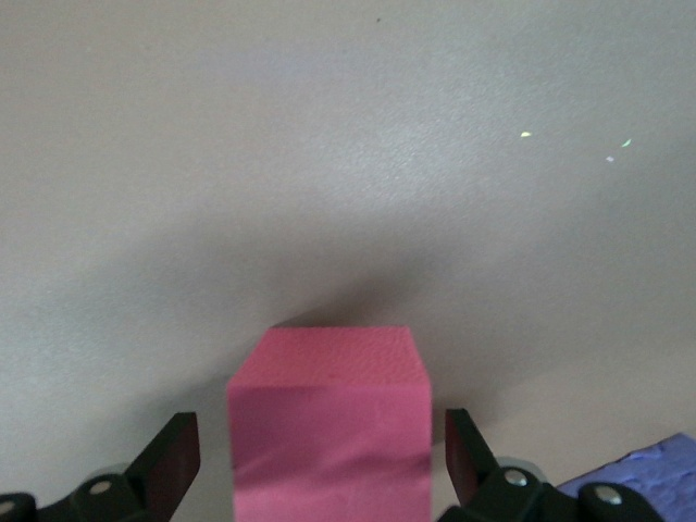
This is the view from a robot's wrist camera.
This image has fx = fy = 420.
* **tool tip to the red block at (328, 430):** 4 cm
